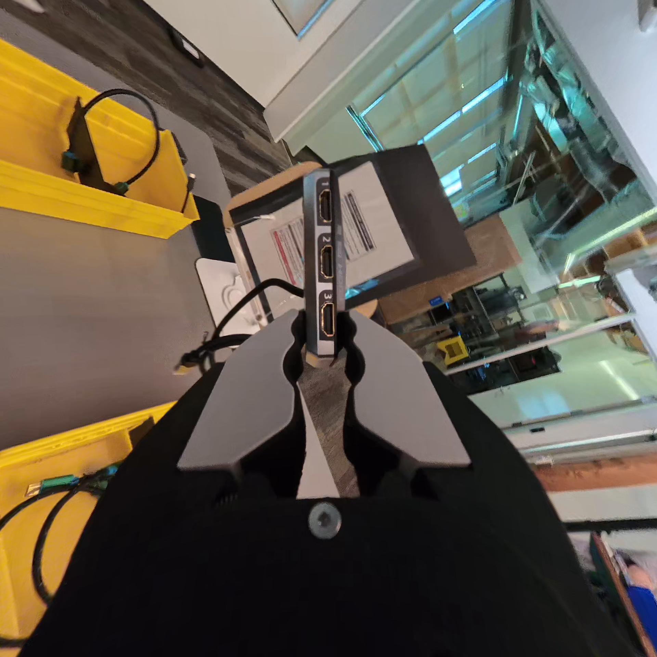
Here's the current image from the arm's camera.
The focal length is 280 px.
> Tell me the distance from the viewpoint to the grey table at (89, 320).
~424 mm.
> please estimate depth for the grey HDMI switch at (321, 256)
~124 mm.
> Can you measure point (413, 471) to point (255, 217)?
~576 mm.
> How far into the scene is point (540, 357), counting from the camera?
~4870 mm.
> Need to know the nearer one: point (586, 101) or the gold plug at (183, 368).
The gold plug at (183, 368).
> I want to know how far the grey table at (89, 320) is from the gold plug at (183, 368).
~243 mm.
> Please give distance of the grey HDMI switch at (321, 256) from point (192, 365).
~231 mm.
